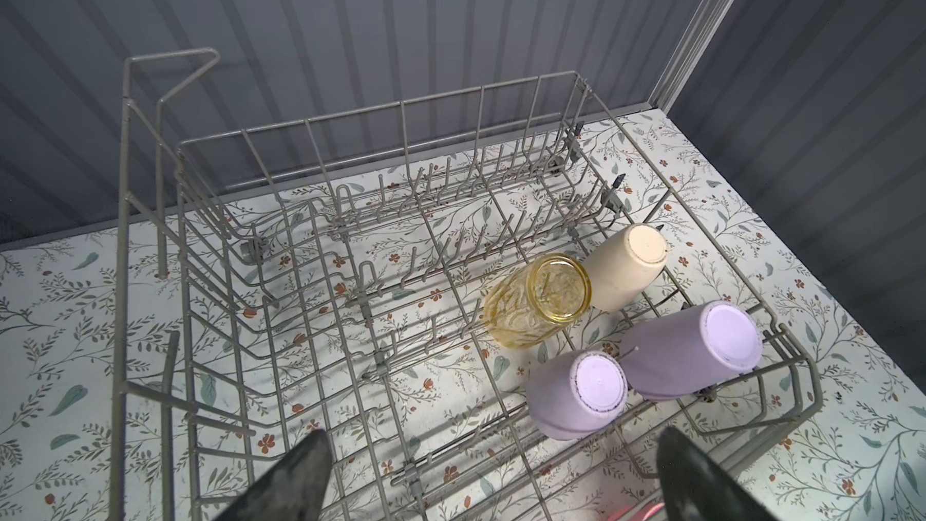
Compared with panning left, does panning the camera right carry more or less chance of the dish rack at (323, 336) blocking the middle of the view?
less
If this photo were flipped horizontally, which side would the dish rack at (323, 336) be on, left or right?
right
